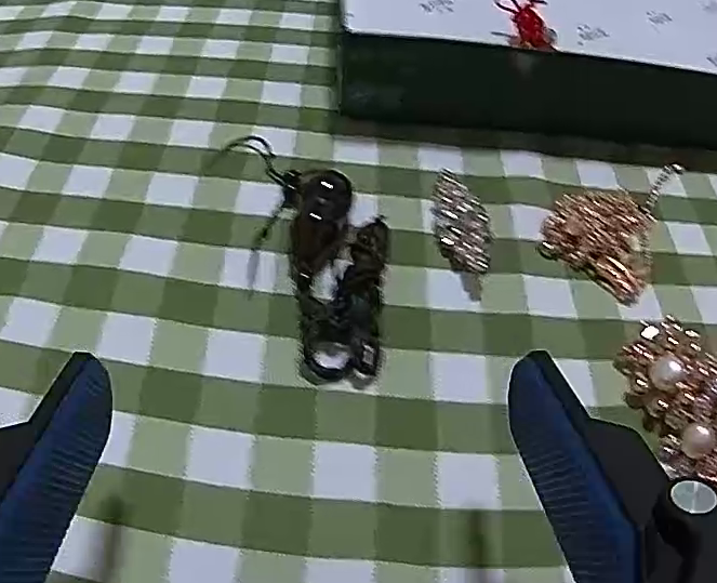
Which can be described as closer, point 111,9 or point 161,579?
point 161,579

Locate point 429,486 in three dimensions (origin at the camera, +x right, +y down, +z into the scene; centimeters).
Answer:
(1.7, 4.5, 15.0)

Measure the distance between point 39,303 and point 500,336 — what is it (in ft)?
0.414

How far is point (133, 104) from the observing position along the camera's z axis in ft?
0.752

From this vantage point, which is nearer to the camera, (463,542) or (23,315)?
(463,542)

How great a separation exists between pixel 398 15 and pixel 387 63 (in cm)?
8.5

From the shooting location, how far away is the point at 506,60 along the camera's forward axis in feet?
0.685

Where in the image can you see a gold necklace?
(599, 243)

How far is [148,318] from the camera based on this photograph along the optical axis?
6.74 inches

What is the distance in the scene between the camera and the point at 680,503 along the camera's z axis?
0.249 ft

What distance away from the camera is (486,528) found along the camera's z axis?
0.471 ft

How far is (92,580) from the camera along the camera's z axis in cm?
12.7

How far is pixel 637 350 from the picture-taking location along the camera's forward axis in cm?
17.1

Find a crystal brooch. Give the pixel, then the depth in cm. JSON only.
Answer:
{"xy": [461, 233], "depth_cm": 19.4}

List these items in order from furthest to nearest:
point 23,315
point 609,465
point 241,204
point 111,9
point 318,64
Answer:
point 111,9 > point 318,64 > point 241,204 > point 23,315 > point 609,465

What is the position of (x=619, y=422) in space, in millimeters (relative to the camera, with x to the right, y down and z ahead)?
(68, 36, 163)

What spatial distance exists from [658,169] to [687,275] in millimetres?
53

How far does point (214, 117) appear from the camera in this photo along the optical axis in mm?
228

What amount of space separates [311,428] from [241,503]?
25mm
